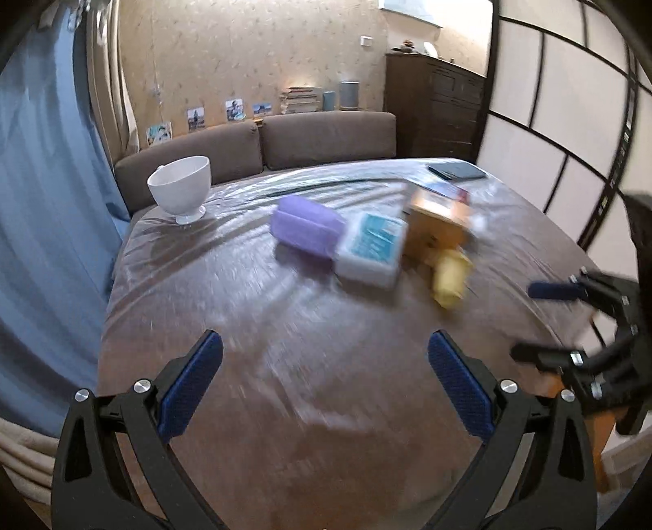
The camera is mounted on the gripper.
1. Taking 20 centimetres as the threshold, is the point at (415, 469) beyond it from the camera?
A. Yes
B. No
B.
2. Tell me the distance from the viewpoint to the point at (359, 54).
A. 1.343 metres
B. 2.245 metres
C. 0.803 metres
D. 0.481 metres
A.
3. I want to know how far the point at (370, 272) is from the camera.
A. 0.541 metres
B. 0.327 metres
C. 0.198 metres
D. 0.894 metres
C.
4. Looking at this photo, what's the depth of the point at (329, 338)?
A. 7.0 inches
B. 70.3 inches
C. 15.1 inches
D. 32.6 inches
A.
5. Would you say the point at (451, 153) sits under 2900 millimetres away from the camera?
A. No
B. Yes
B.
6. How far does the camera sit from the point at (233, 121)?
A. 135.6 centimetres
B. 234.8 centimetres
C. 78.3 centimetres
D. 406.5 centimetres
A.
